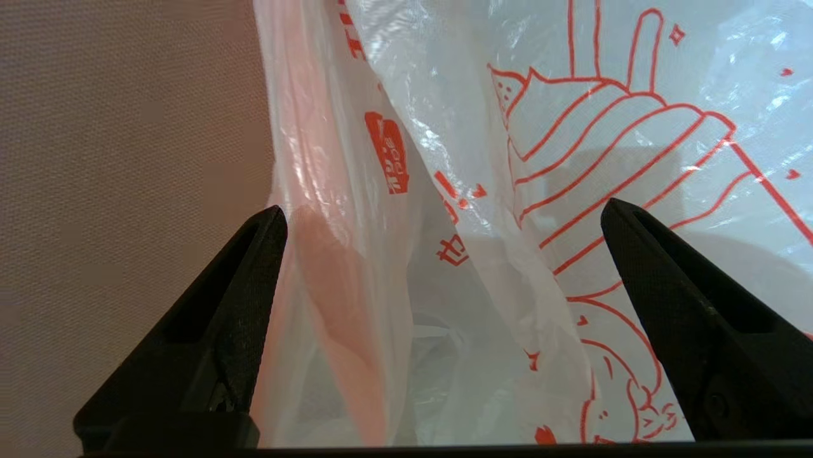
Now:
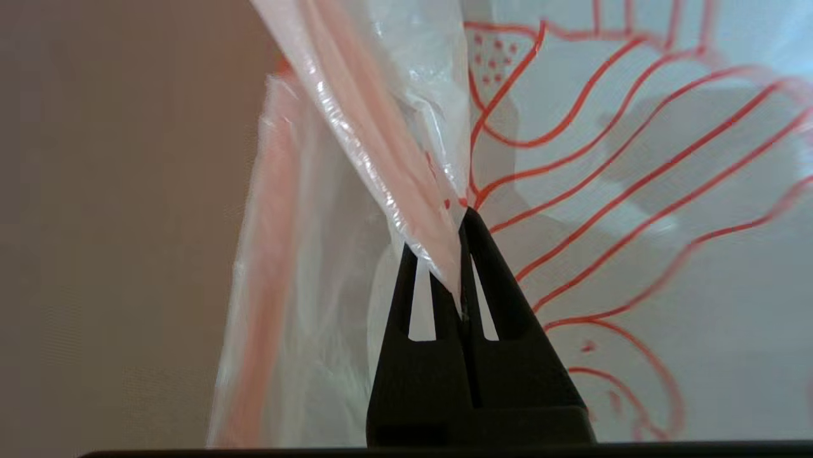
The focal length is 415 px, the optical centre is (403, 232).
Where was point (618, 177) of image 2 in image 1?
[597, 185]
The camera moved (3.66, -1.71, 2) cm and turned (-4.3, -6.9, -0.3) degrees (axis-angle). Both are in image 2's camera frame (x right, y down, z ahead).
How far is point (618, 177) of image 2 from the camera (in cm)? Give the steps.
Same point in image 1: (597, 185)
Lens distortion: small
Corrected for the turn = (597, 185) rotated by (4.3, 6.9, 0.3) degrees = (665, 150)
Parallax in x = 665 - 618 = 47 px
Pixels from centre = 665 - 403 = 262 px
Depth = (focal length * move right - pixels from centre * move ahead) / parallax = (415 * 3.66 - 262 * 2) / 47 = (1518.9 - 524) / 47 = 994.9 / 47 = 21.2 cm
